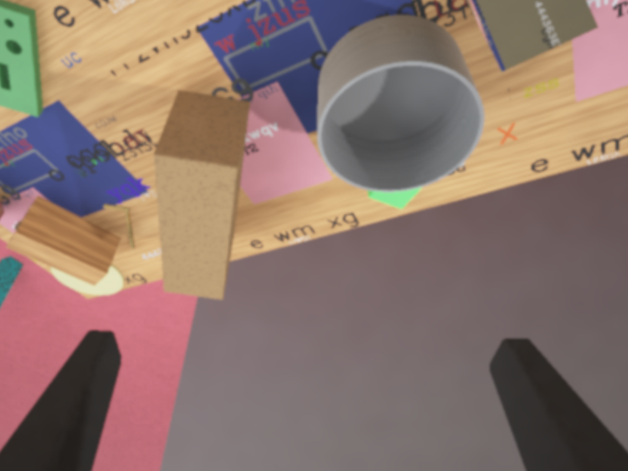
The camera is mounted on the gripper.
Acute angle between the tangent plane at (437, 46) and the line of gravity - 0 deg
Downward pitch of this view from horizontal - 40 deg
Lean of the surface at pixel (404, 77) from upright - 90 deg
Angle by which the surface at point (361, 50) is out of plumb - 0 deg
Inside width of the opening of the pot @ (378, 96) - 4 inches
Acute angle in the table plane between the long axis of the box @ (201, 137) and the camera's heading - 11 deg
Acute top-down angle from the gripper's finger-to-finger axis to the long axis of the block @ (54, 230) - 40 deg
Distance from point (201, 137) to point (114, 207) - 7 inches
